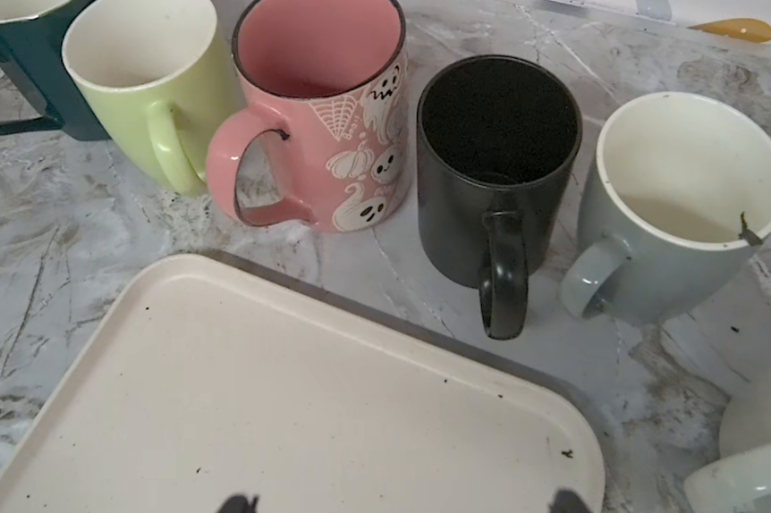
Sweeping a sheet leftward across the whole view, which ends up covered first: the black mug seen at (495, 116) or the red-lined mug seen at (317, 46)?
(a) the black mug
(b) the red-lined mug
a
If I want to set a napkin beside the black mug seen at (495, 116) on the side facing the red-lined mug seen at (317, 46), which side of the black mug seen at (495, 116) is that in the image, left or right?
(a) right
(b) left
b
